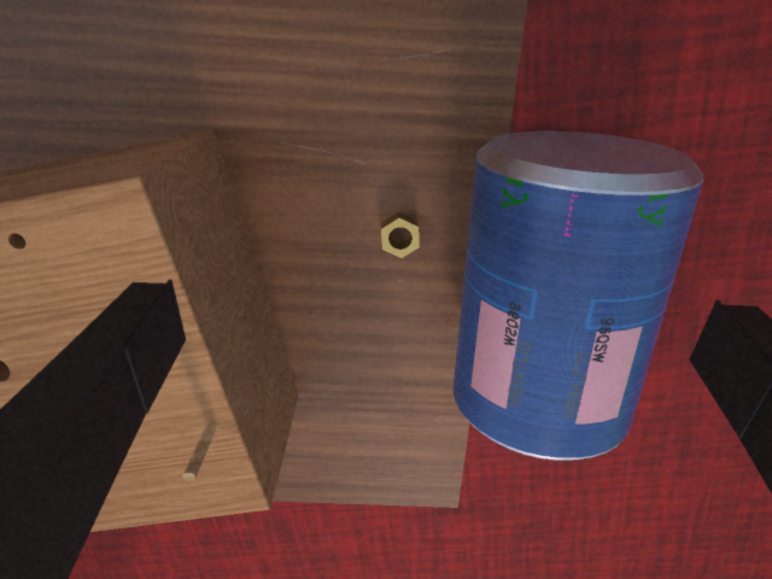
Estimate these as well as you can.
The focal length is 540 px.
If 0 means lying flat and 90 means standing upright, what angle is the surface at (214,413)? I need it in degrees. 0
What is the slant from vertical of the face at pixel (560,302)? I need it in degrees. 73
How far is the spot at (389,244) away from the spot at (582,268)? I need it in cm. 9
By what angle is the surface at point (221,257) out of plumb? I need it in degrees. 0
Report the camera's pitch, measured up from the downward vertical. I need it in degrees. 27
